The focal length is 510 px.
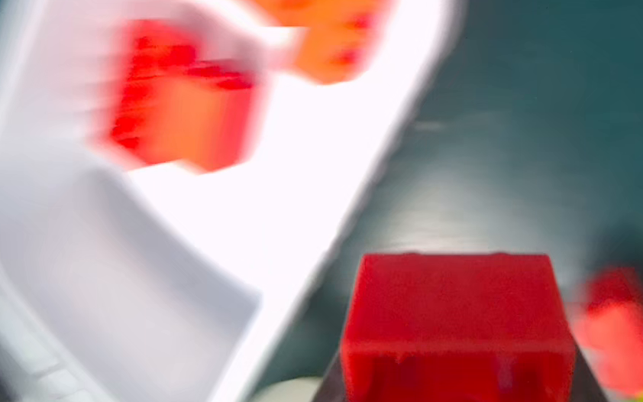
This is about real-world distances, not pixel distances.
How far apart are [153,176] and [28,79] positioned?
80 millimetres

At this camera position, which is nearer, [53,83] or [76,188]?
[53,83]

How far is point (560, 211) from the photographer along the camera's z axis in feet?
0.690

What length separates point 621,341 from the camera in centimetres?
18.5

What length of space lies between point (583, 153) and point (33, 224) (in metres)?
0.266

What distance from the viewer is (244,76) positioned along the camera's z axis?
0.270 metres

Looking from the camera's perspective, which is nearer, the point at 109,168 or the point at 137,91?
the point at 137,91

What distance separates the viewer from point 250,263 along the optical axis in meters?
0.301

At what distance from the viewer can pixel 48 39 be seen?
0.254 meters

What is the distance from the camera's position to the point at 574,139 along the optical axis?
20.0 cm

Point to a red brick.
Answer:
(453, 361)

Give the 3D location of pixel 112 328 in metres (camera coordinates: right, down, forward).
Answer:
(-0.093, 0.051, 0.294)

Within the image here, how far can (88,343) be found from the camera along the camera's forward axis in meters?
0.285

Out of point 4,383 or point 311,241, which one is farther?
point 4,383

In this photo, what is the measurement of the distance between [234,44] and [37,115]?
0.093 m

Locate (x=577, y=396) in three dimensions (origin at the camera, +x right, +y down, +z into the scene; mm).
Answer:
(38, 27, 78)

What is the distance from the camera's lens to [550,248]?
0.712 ft
